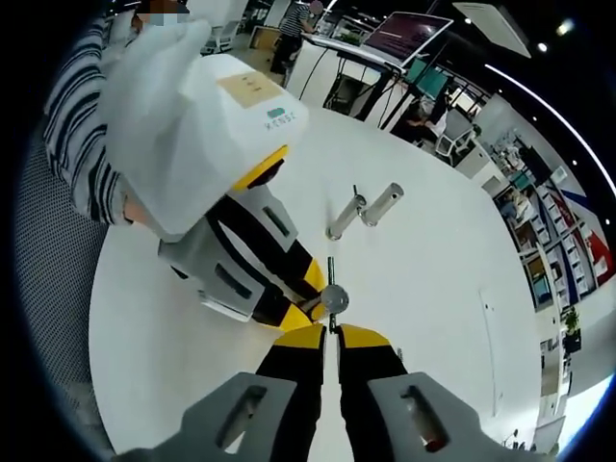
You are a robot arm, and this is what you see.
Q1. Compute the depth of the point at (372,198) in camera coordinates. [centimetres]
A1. 30

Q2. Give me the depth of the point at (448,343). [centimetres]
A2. 21

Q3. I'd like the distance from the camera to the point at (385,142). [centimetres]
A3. 44

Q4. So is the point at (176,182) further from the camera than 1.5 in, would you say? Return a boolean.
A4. true

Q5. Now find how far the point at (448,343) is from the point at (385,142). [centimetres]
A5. 43

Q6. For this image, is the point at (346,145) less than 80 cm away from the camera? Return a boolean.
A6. true

